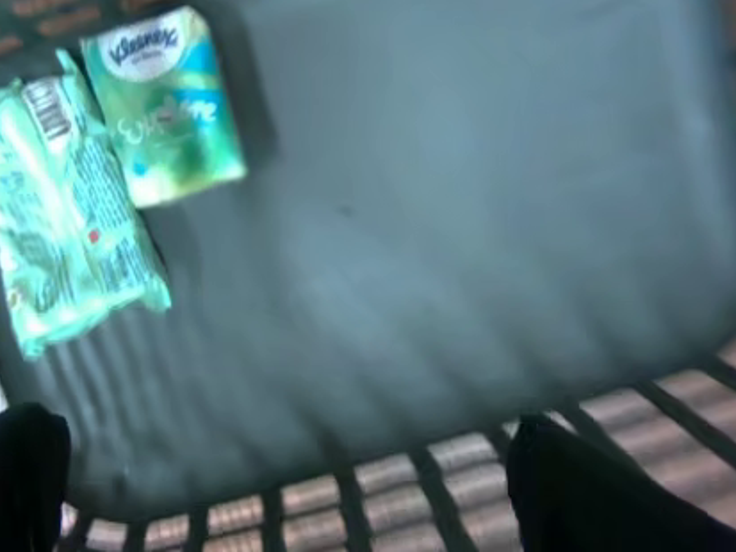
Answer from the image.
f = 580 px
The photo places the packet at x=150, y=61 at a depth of 9.4 in.
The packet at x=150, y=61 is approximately 2.0 in in width.
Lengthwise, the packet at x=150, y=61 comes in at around 2.9 in.
